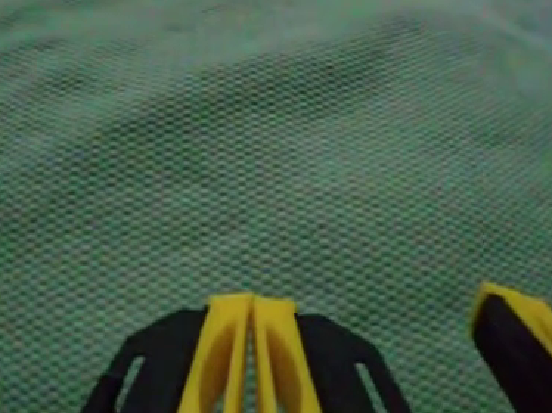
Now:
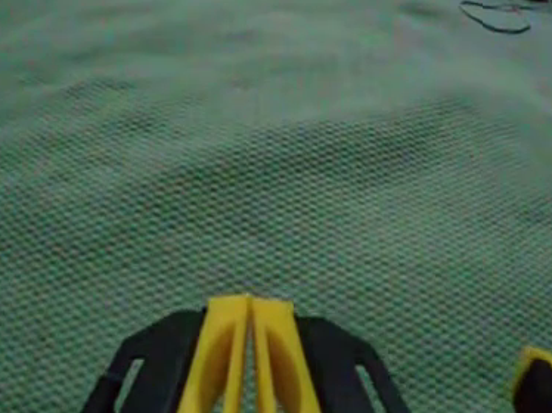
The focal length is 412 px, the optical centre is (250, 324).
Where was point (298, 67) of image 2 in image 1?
[234, 3]
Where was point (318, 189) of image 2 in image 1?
[261, 127]
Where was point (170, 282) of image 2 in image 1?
[114, 242]
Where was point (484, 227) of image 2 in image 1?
[442, 152]
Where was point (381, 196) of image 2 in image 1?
[329, 128]
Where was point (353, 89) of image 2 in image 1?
[293, 20]
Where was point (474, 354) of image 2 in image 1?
[438, 285]
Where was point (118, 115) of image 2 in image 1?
[48, 77]
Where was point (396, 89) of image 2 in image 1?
[340, 16]
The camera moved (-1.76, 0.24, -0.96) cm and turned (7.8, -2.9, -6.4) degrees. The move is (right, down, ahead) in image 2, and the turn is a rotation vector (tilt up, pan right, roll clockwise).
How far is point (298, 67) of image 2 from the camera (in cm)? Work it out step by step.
Match in image 1: (234, 3)
Lens distortion: too large to triangulate
Depth by eye: about 42.8 cm
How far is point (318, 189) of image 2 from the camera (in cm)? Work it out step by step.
Match in image 1: (261, 127)
Lens distortion: too large to triangulate
Depth by eye: about 34.7 cm
